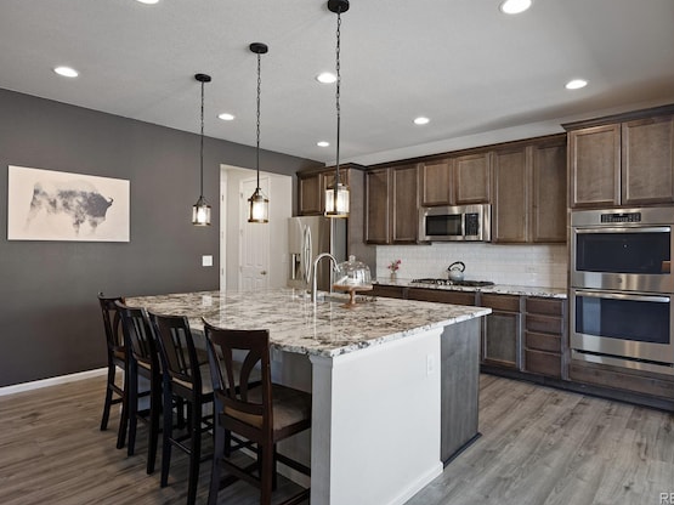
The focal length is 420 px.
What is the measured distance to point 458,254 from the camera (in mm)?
5154

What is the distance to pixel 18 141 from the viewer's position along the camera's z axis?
3.85m

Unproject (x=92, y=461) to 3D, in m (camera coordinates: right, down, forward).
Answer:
(-1.49, 1.28, 2.59)

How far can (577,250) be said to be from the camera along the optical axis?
3.67 m

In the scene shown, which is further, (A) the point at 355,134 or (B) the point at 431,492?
(A) the point at 355,134

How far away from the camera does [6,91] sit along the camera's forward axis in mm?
3765

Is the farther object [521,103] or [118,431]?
[521,103]

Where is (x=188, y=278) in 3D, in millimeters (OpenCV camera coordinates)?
(-1775, 313, 5057)

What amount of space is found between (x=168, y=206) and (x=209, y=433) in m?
2.86

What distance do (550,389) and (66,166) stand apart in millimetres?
5122

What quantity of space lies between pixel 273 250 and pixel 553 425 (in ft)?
14.2

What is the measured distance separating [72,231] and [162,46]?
2.23 m

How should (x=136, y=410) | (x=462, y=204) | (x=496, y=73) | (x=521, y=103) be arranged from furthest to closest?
(x=462, y=204) → (x=521, y=103) → (x=496, y=73) → (x=136, y=410)

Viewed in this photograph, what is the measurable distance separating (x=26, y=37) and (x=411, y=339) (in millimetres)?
3146

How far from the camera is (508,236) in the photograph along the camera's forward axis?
4.44 metres

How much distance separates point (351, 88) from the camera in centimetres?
357

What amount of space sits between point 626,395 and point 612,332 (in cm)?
55

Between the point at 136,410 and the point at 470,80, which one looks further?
the point at 470,80

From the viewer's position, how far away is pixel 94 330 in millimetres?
4304

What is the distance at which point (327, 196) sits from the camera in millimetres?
2638

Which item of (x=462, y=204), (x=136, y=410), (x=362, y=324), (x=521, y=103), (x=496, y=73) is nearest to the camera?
(x=362, y=324)

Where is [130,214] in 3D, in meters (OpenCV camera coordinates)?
(-2.22, -0.41, 4.55)

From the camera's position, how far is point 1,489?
231cm
